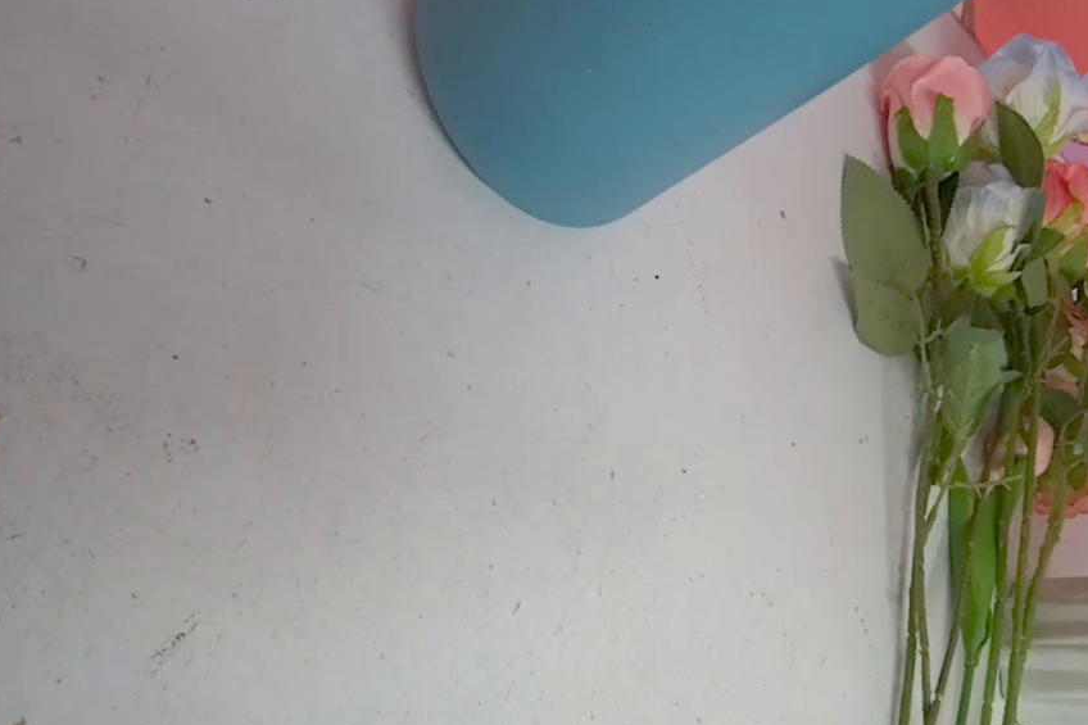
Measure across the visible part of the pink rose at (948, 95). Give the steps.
Physical size ~ 5.7 cm
Edges: (882, 119), (985, 83)
Size in the image = sqrt((985 - 882)**2 + (119 - 83)**2) = 109 px
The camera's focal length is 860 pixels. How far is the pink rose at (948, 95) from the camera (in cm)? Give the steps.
Distance from the camera = focal length * physical size / size in the image = 860 * 5.7 / 109 = 45.0 cm
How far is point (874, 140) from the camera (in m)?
0.474
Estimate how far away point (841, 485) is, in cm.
40.6
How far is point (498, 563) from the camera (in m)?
0.269
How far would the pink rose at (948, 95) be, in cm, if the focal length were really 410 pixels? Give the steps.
Distance from the camera = focal length * physical size / size in the image = 410 * 5.7 / 109 = 21.4 cm
